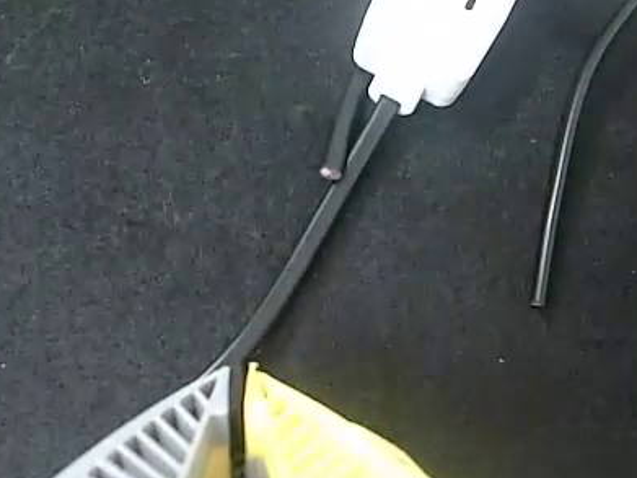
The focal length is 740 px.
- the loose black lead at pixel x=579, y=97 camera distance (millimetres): 183
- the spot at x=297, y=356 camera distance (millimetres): 160
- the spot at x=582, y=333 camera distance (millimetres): 163
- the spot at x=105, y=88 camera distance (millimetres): 182
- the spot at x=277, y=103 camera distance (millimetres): 181
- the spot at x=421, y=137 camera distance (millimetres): 178
